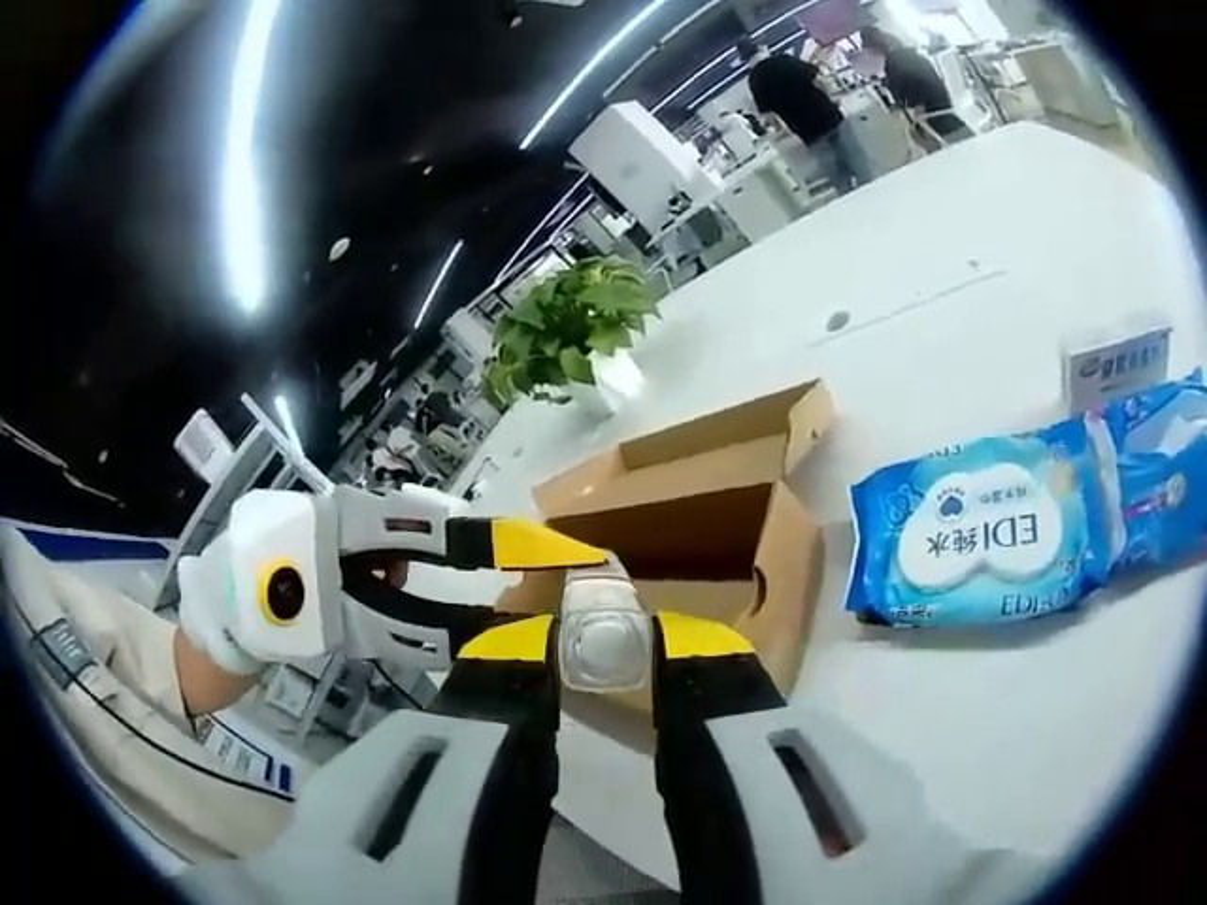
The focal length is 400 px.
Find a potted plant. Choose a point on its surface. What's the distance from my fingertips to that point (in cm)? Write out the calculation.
Where the fingertips would meet: pixel (638, 606), depth ≈ 12.8 cm
Potted plant: pixel (566, 321), depth ≈ 67.8 cm
Ahead = object depth − fingertip depth = 67.8 − 12.8 = 55.0 cm
Right of the fingertips ≈ -8.0 cm
Down from the fingertips ≈ -27.4 cm
Straight-line distance = √(ahead² + right² + down²) = √(55.0² + (-8.0)² + (-27.4)²) = 62.0 cm
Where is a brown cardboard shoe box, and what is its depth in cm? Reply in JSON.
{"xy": [727, 547], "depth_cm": 30.5}
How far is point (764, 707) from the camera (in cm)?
5.7
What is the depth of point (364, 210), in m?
2.52
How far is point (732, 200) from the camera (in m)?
2.52
